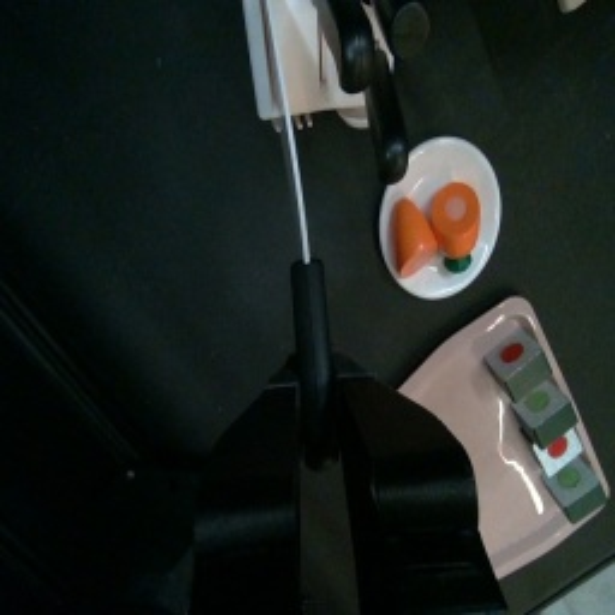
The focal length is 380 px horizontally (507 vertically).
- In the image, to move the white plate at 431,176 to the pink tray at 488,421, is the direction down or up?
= down
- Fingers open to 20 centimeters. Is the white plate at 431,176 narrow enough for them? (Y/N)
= Y.
